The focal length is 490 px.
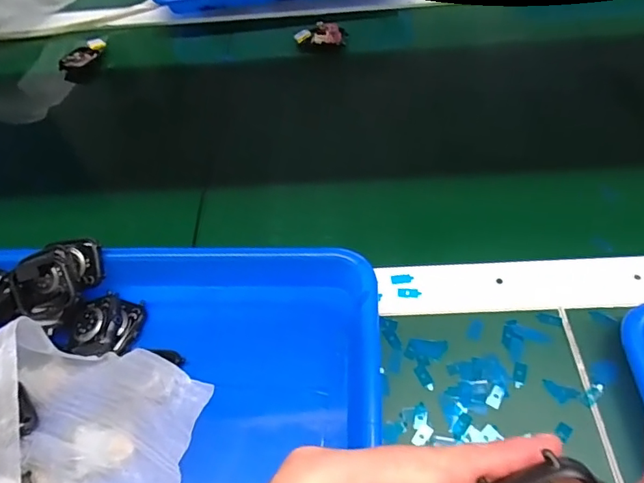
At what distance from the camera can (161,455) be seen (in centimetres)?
26.7

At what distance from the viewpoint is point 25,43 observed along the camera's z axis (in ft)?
2.121

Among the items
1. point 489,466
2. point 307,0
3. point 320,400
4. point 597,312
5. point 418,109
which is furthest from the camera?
point 307,0

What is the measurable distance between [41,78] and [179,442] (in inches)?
23.98

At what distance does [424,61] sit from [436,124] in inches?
3.98

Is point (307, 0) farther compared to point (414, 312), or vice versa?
point (307, 0)

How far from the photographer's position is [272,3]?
1.950 ft

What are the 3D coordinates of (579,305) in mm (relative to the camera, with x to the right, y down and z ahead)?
(182, 45, 344)

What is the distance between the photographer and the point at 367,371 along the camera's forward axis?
0.300 meters

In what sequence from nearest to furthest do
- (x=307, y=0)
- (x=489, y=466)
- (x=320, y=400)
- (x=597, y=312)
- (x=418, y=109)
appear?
(x=489, y=466)
(x=320, y=400)
(x=597, y=312)
(x=418, y=109)
(x=307, y=0)

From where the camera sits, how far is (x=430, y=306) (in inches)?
13.86

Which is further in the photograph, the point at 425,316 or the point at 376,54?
the point at 376,54

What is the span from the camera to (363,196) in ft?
1.417

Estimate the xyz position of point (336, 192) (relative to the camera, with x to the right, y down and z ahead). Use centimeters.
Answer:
(1.3, -4.4, 43.4)

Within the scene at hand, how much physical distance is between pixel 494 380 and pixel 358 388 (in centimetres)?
9.1

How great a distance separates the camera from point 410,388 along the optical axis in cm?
31.9

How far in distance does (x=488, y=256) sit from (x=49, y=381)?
32.5 cm

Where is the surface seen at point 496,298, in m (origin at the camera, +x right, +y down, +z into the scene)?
(0.125, 0.041, 0.351)

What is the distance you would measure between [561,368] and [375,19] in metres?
0.470

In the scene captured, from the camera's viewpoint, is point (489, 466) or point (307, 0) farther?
point (307, 0)

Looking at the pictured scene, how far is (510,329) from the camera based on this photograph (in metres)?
0.339

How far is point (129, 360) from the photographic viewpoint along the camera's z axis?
296 mm

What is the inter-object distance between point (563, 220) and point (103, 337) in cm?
36.2
